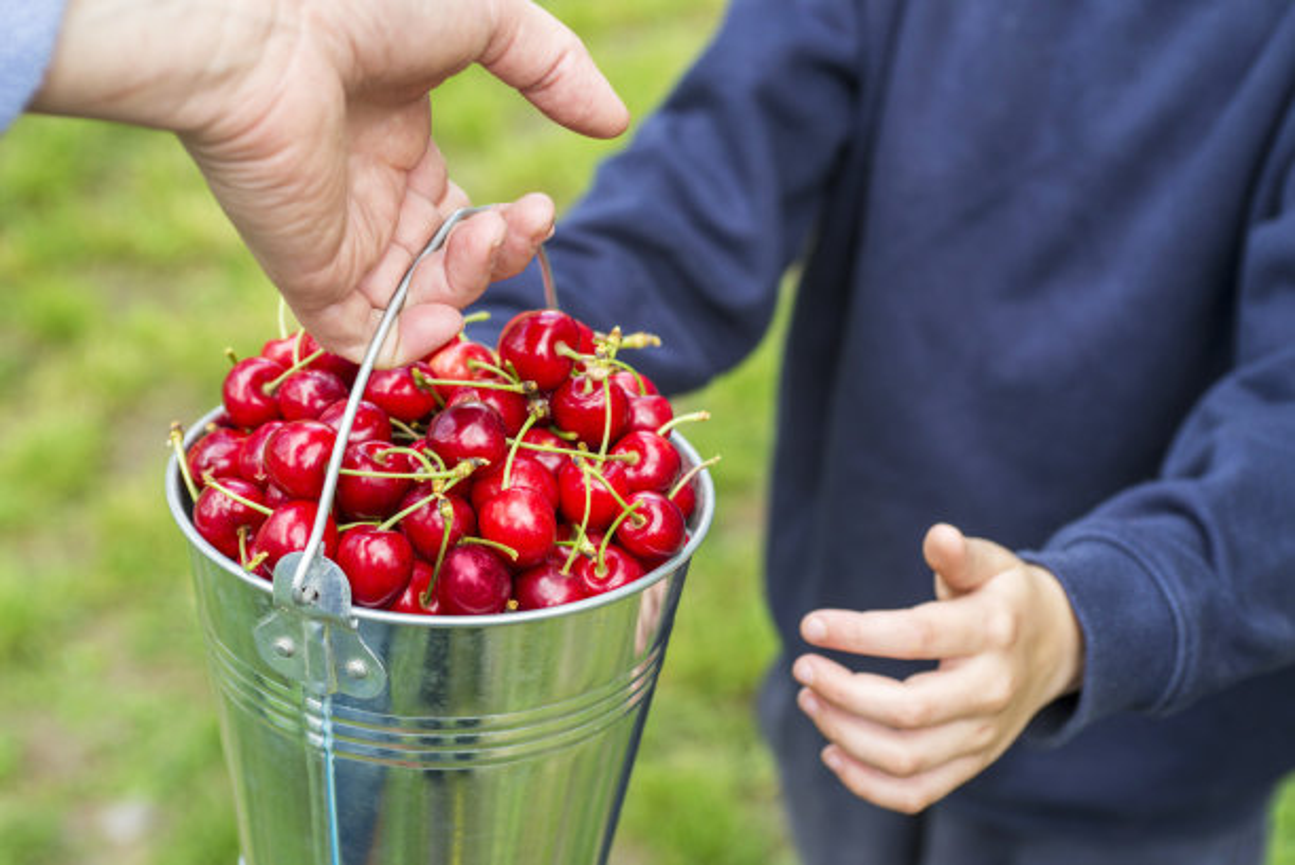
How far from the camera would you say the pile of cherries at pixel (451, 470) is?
58.2 centimetres
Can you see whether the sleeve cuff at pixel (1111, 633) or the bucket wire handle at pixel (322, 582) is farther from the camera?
The sleeve cuff
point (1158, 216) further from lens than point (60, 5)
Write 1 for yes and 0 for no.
1
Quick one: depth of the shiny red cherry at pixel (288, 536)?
55.7 centimetres
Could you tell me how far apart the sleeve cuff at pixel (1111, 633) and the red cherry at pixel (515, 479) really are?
21.7 centimetres
